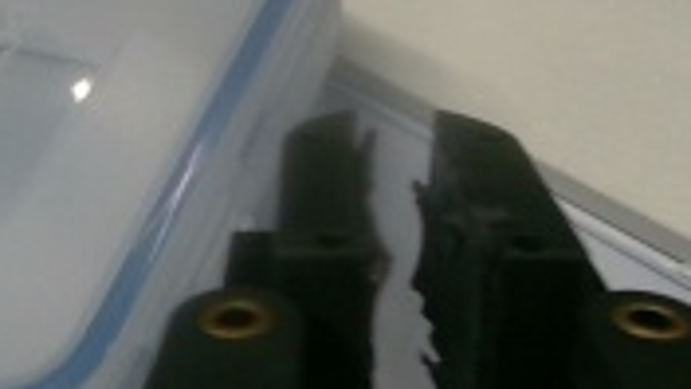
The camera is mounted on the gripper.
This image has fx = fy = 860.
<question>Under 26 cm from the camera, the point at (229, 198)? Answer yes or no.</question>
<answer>yes</answer>
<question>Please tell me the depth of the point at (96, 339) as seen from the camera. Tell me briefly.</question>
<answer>About 12.3 cm from the camera.</answer>
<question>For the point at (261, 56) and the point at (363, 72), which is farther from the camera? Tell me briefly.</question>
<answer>The point at (363, 72) is further away.</answer>
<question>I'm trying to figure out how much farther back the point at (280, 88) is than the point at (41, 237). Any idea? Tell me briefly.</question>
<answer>Looks like 2.9 cm.</answer>
